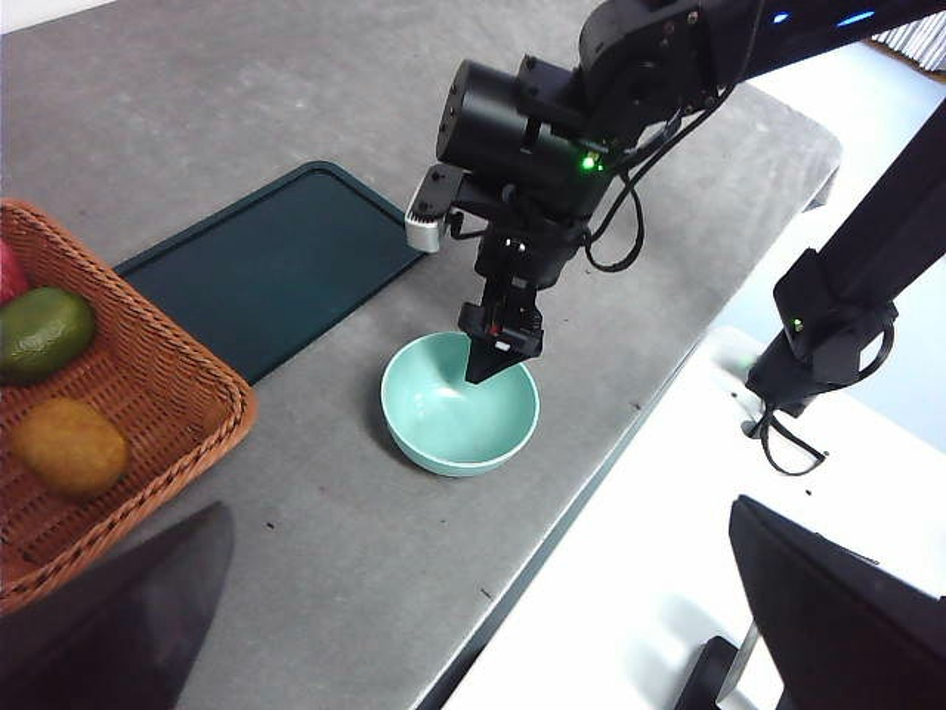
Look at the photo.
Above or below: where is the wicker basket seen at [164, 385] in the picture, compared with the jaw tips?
Above.
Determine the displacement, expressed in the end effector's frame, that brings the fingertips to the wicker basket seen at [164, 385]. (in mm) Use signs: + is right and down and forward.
-234, 121, 348
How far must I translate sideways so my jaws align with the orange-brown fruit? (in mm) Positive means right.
-262
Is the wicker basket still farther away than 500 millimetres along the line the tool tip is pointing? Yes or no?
No.
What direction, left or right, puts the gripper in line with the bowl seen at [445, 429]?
left
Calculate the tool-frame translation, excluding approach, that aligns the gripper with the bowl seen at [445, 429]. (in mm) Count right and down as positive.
-32, 175
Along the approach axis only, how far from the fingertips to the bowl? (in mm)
382
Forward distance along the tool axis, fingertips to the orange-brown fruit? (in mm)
271
